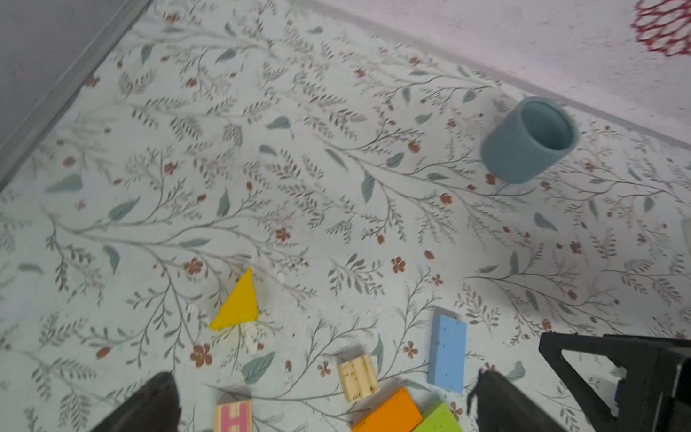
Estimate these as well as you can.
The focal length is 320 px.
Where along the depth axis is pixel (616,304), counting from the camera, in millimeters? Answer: About 389mm
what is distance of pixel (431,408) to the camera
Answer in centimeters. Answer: About 29.9cm
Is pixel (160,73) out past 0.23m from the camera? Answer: Yes
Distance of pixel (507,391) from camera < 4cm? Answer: No
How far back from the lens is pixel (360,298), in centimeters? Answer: About 32.5cm
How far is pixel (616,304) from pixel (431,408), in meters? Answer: About 0.264m
